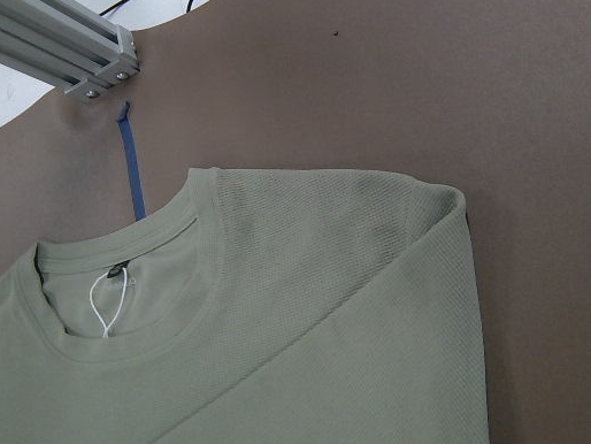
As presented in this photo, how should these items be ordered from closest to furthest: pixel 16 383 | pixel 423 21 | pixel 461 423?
pixel 461 423
pixel 423 21
pixel 16 383

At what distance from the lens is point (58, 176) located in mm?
456

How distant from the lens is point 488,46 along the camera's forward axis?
304 mm

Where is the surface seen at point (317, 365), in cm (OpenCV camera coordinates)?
(1.4, 8.6, 32.2)

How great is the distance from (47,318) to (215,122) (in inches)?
8.33

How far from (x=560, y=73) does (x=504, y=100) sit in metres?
0.03

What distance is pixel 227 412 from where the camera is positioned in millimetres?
345

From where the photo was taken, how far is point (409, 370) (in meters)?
0.29

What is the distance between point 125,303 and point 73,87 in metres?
0.17

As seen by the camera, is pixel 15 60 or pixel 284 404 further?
pixel 15 60

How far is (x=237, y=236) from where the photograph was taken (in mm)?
363

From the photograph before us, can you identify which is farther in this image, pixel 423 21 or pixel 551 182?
pixel 423 21

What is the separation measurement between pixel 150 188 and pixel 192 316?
0.348 feet

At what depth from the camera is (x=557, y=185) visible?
10.91 inches

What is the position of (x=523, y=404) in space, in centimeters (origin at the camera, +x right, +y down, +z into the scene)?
(11.6, 9.3, 27.1)

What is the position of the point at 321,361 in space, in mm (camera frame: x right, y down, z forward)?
(16, 84, 321)

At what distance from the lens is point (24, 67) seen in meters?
0.38

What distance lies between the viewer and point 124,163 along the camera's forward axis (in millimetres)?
423

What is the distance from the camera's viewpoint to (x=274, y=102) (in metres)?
0.37

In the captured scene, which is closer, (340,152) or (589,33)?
(589,33)

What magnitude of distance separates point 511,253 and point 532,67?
10.5 cm

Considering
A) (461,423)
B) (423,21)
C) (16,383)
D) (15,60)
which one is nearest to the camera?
(461,423)
